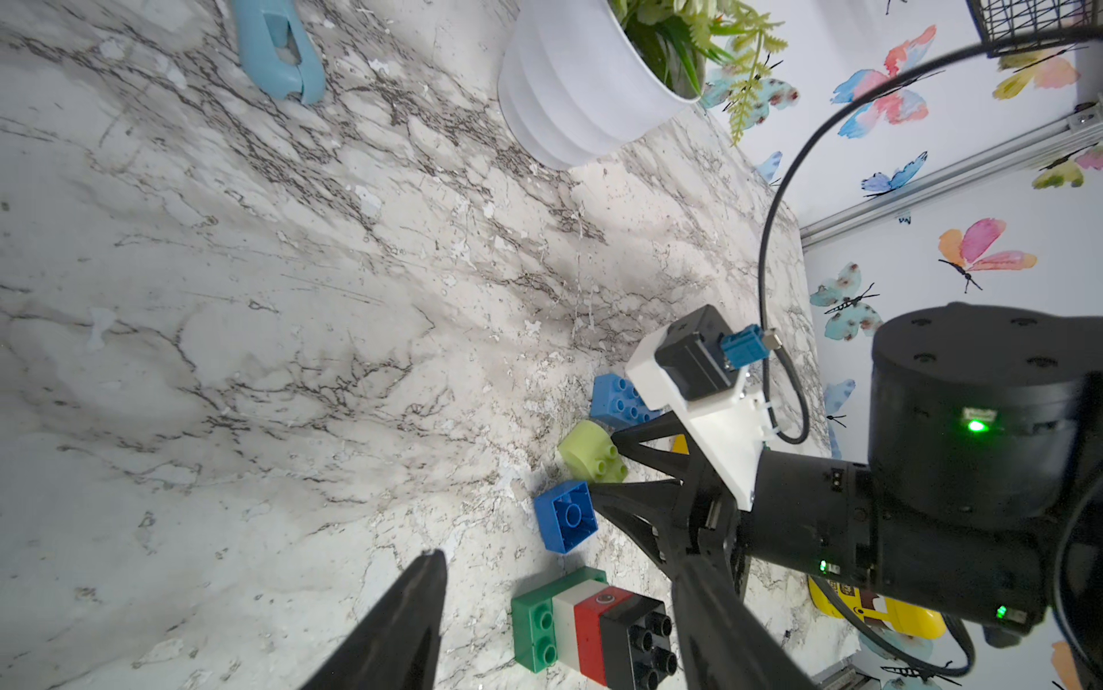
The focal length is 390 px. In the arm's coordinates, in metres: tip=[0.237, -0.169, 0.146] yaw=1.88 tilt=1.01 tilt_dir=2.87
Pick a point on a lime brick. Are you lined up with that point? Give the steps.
Lime brick: pixel (582, 448)
Where the gripper would land if it went straight down: (375, 530)
Error right in the picture ≈ 0.127 m
Error up in the picture ≈ 0.042 m
Picture right, in the arm's axes = (cos(yaw), sin(yaw)) = (cos(1.88), sin(1.88)) = (-0.304, 0.953)
Picture up, in the arm's axes = (-sin(yaw), cos(yaw)) = (-0.953, -0.304)
Move = error right · picture right + error up · picture up = 0.127 · (-0.304, 0.953) + 0.042 · (-0.953, -0.304) = (-0.079, 0.108) m
Goal = tip + move = (0.237, -0.169) + (-0.079, 0.108) = (0.158, -0.061) m
Distance to move = √((-0.079)² + 0.108²) = 0.134 m
Lined up (within 0.02 m)? 0.134 ≥ 0.02, so no
